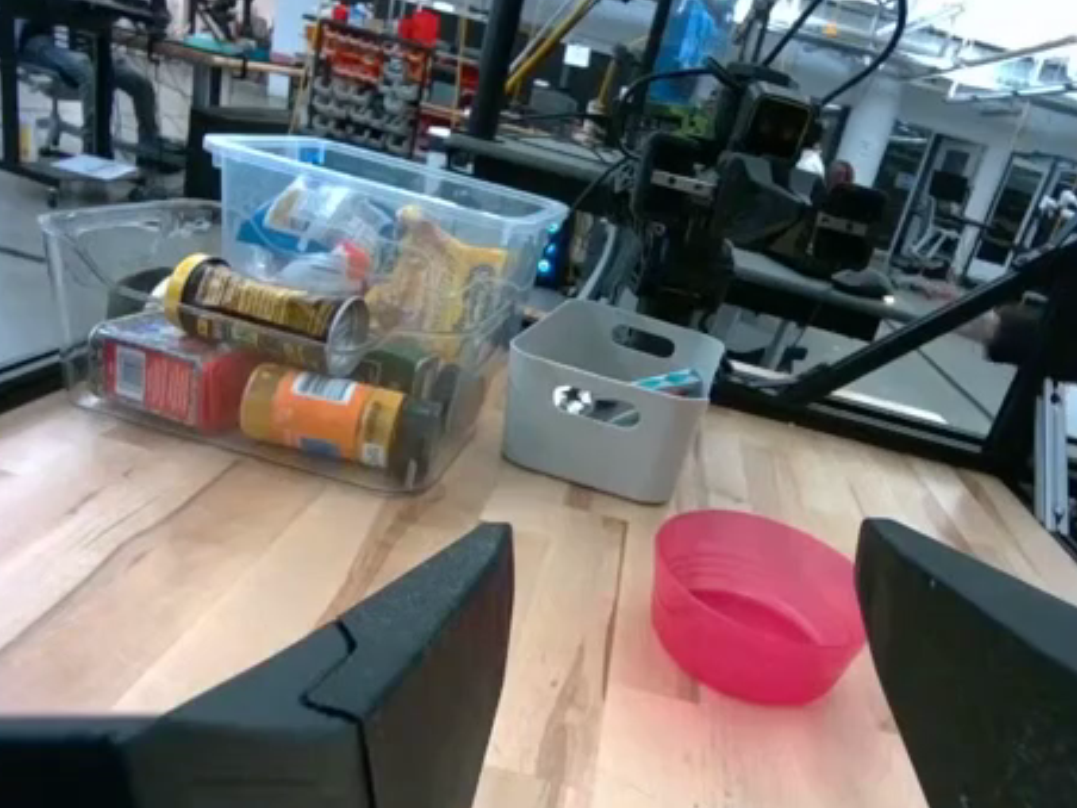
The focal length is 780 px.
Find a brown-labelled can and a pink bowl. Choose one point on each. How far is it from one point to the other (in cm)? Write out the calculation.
Brown-labelled can: at (296, 325), depth ≈ 44.6 cm
Pink bowl: at (763, 592), depth ≈ 44.4 cm
Offset in the image plane ≈ 31.0 cm
Depth offset = 44.6 - 44.4 = 0.2 cm
Straight-line distance = sqrt(offset in the image plane^2 + depth offset^2) = sqrt(31.0^2 + 0.2^2) = 31.0 cm
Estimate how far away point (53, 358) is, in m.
0.465
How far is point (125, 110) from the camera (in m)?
4.168
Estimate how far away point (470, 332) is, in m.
0.617
